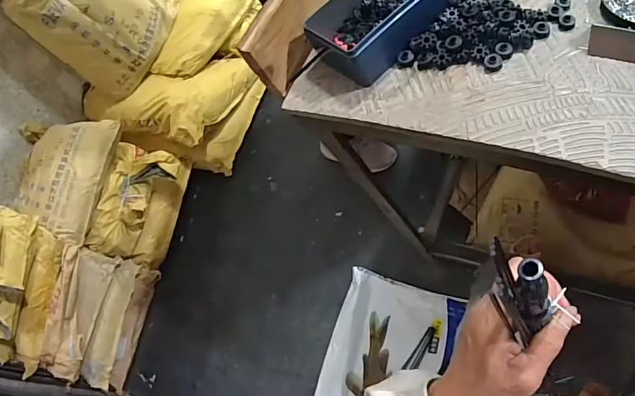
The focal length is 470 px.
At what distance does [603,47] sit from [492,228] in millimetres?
662

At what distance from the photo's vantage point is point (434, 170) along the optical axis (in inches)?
51.28

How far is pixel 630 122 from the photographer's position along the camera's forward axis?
1.209 feet

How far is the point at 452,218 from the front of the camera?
1098 mm

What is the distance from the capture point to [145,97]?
1503 millimetres

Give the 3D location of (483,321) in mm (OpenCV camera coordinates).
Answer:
(101, 77, 267)

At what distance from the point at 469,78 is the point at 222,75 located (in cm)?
112.1

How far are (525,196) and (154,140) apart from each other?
1244mm

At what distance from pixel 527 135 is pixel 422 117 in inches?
4.30

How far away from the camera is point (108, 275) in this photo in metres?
1.342

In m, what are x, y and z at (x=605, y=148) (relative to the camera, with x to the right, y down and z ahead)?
(0.263, -0.051, 0.370)

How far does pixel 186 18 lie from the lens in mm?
1512

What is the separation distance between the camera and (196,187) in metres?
1.596

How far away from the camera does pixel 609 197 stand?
0.859 meters

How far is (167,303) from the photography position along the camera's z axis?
1.499m

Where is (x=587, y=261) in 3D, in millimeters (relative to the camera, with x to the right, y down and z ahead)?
(601, 142, 909)

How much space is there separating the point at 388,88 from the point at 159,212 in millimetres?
1178
